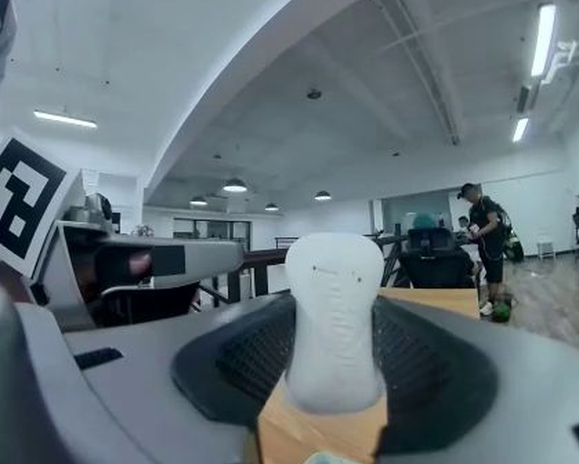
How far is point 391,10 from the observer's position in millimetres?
1289

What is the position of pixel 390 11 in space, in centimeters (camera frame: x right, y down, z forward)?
(97.0, -234.9, 131.0)

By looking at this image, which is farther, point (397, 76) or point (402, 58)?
point (397, 76)

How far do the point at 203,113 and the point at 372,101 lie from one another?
285.0cm

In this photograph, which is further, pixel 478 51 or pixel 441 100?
pixel 441 100

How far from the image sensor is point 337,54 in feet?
6.929

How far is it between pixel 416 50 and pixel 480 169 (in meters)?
3.702

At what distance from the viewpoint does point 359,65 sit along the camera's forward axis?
225.4 cm

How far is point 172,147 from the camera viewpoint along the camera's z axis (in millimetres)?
2436

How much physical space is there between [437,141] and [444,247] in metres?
4.716

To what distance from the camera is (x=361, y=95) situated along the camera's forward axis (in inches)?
113.88

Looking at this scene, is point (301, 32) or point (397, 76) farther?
point (397, 76)

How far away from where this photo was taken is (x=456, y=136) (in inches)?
141.77

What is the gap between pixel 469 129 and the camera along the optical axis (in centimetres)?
335.0

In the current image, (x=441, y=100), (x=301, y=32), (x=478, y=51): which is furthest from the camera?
(x=441, y=100)

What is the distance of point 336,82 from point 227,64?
7.305 feet

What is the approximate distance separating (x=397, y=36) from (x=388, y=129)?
94.61 inches

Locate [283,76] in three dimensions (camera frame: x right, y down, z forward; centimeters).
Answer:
(-16.9, -226.0, 258.8)

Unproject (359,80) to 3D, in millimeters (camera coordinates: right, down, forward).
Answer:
(1007, -2312, 2549)

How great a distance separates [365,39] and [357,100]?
49.11 inches

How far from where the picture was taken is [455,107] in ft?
8.828

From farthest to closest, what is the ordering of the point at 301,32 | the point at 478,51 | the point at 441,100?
1. the point at 441,100
2. the point at 478,51
3. the point at 301,32

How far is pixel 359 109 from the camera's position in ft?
10.776
